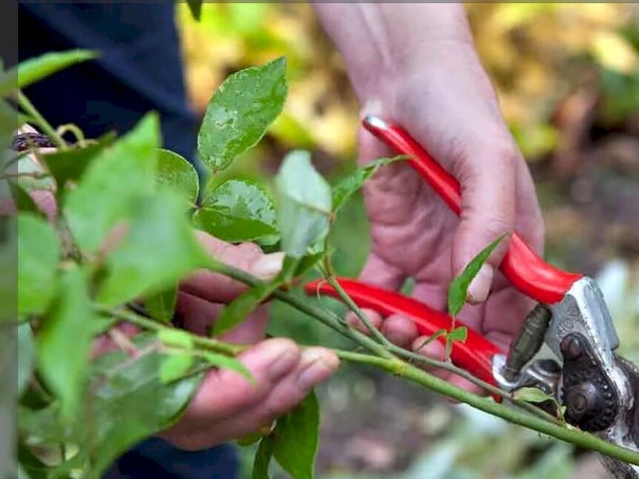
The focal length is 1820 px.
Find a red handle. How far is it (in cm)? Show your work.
Pixel: (449, 190)
Endpoints: (369, 115), (561, 298)
Span in the image = sqrt((561 - 369)^2 + (298 - 115)^2) = 265 px
Physical span: about 10.2 cm
Distance = focal length * physical span / span in the image = 1820 * 10.2 / 265 = 70.1 cm
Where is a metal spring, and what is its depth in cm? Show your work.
Pixel: (528, 340)
Endpoints: (507, 380), (546, 305)
Span in the image = sqrt((546 - 507)^2 + (380 - 305)^2) = 85 px
Physical span: about 3.2 cm
Distance = focal length * physical span / span in the image = 1820 * 3.2 / 85 = 68.5 cm
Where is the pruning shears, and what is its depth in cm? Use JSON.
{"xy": [572, 364], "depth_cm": 68.2}
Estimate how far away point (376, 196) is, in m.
0.807
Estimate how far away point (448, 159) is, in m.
0.744
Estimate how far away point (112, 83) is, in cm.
94.2
